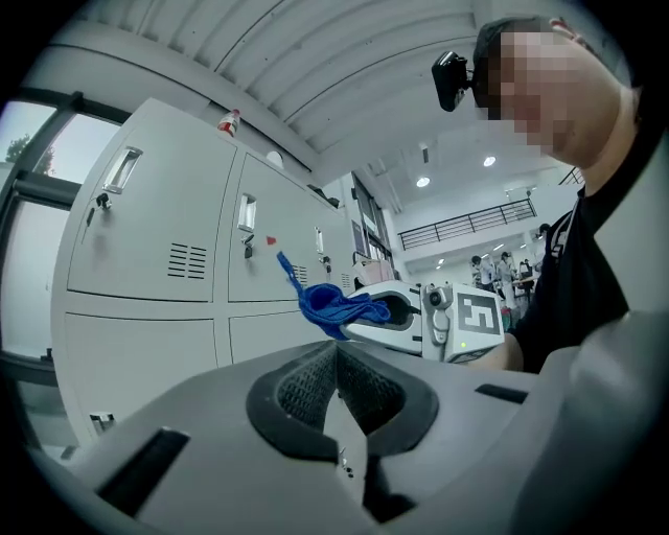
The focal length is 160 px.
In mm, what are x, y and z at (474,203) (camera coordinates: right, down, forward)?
(5056, -2310, 4416)

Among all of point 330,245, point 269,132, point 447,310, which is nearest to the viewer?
point 447,310

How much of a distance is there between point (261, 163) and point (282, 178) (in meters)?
0.088

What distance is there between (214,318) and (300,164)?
161.6 centimetres

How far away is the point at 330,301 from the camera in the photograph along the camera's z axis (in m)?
0.179

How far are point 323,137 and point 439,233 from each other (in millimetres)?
5649

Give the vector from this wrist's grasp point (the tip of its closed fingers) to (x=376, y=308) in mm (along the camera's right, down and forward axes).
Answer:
(43, -3, 73)

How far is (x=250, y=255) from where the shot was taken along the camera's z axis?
0.305 metres

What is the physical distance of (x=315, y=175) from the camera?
1535 mm

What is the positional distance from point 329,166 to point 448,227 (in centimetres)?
559.3

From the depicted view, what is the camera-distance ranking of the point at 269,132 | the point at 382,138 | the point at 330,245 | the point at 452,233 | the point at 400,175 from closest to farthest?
the point at 330,245 < the point at 269,132 < the point at 382,138 < the point at 400,175 < the point at 452,233

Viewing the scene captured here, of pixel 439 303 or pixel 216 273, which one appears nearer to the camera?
pixel 439 303

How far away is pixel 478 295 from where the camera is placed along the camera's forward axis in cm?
15.3

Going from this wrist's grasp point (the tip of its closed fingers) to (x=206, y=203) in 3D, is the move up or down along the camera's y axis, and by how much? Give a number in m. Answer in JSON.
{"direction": "up", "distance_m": 0.187}

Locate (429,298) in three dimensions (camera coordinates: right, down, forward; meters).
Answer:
(0.120, 0.041, 0.182)

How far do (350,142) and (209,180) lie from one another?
149.5 cm

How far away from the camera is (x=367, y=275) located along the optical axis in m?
1.380

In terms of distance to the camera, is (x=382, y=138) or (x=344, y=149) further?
(x=344, y=149)

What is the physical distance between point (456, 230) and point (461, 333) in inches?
260.51

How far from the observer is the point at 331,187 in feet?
6.293

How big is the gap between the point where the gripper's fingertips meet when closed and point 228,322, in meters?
0.272

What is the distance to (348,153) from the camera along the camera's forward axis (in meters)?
1.338

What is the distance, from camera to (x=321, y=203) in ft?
2.216

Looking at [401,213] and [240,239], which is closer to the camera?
[240,239]

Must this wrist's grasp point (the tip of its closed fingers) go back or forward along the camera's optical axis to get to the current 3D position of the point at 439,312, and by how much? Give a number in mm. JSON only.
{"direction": "forward", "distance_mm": 54}

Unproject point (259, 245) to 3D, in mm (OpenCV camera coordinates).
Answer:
(-186, -54, 369)

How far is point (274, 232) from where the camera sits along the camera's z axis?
41.7cm
